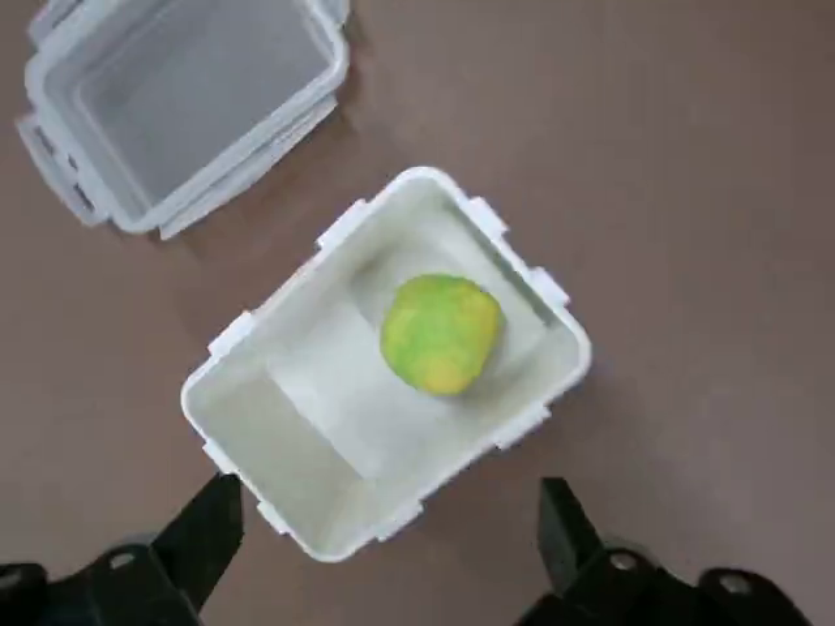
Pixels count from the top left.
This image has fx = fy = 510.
<question>Would the gripper need to open wider for the white plastic box near (309, 270) than for the green apple?</question>
<answer>Yes.</answer>
<question>A case fits the white plastic box near (309, 270) snugly. Would there be room to spare if the green apple were put in it instead?</question>
<answer>Yes.</answer>
